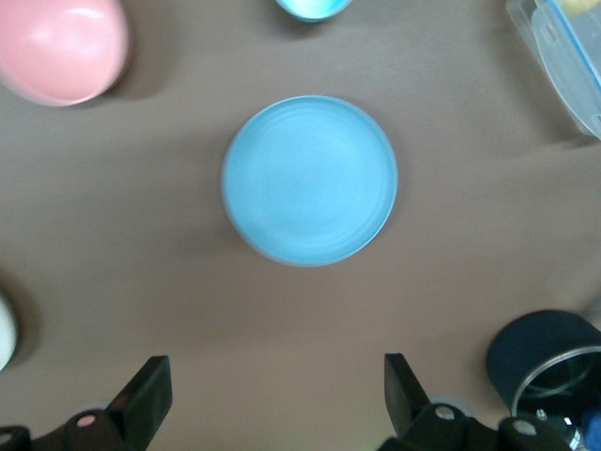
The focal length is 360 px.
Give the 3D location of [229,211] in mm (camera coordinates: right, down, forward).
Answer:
(-92, -19, 459)

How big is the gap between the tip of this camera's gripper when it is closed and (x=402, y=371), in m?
0.059

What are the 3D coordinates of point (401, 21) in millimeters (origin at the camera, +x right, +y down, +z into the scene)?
(106, -221, 387)

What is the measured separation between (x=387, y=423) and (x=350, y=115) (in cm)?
47.2

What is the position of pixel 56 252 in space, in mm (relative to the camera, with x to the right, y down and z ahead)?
(-328, 34, 480)

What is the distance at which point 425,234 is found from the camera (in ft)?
1.530

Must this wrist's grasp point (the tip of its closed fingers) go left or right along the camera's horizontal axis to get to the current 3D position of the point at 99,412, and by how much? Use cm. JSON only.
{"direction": "left", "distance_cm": 5.1}

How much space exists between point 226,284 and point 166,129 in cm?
21.2

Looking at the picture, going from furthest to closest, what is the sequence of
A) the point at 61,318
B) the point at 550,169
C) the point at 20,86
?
the point at 61,318 → the point at 550,169 → the point at 20,86

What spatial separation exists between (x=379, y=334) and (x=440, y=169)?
242 millimetres

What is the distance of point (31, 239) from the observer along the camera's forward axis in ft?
1.557

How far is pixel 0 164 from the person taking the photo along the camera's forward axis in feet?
1.453

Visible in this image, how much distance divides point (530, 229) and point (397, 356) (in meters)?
0.412

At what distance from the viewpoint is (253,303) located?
1.648 ft

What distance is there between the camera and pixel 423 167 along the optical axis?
1.438 ft

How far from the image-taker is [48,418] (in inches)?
22.53

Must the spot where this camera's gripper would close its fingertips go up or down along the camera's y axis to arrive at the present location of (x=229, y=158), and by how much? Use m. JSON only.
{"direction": "up", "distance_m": 0.142}

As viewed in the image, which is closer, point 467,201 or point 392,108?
point 392,108

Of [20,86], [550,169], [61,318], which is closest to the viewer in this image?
[20,86]

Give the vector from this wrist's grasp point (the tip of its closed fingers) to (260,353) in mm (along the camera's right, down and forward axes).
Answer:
(-51, 125, 365)

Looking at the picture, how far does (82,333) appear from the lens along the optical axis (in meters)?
0.521

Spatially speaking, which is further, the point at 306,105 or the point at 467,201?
the point at 467,201

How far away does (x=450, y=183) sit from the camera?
444 mm

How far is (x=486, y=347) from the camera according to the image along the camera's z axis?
522 mm

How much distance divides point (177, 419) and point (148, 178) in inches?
15.15

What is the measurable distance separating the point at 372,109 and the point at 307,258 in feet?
0.653
